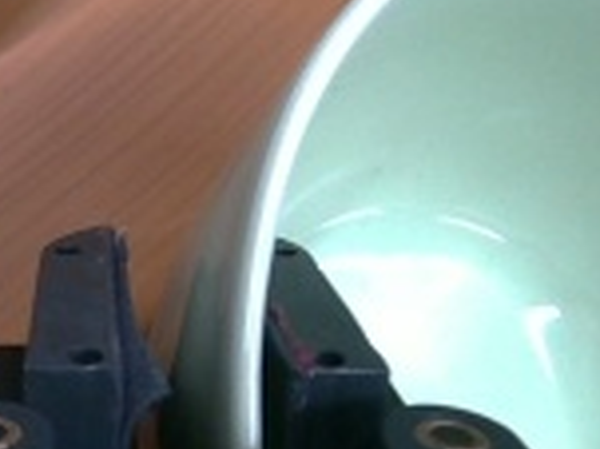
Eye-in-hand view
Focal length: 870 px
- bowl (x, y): <590, 160>
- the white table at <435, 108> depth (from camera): no white table in view
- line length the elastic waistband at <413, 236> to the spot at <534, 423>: no elastic waistband in view
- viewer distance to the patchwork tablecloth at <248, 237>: patchwork tablecloth not visible
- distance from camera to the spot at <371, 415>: 7.8 centimetres
